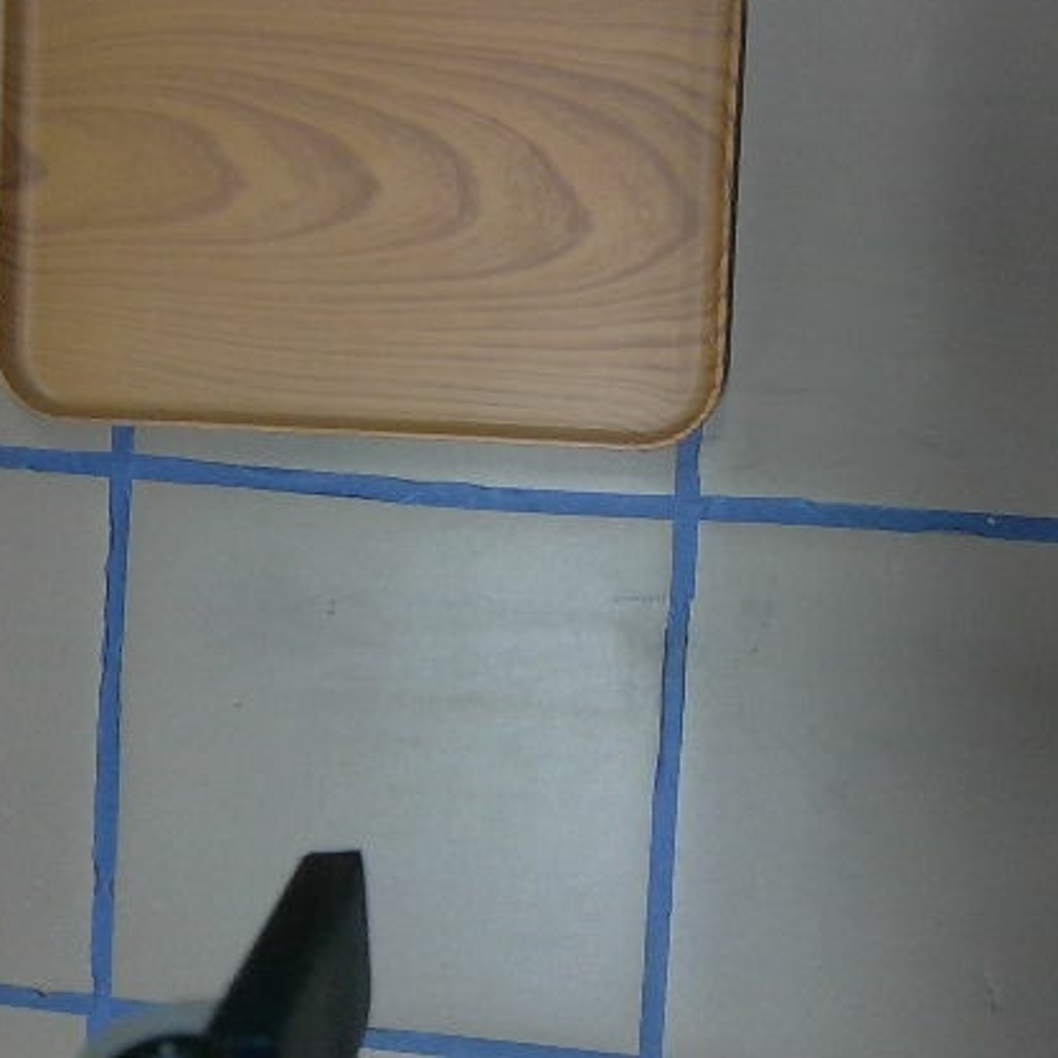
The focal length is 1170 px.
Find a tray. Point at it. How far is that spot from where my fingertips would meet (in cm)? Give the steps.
Where the fingertips would meet: at (716, 874), depth ≈ 16.0 cm
Tray: at (361, 158), depth ≈ 48.5 cm
Ahead = object depth − fingertip depth = 48.5 − 16.0 = 32.5 cm
Right of the fingertips ≈ -12.3 cm
Down from the fingertips ≈ -17.8 cm
Total distance = √(ahead² + right² + down²) = √(32.5² + (-12.3)² + (-17.8)²) = 39.0 cm
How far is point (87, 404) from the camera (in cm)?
49.9
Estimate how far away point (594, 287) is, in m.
0.479
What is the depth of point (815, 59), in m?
0.471
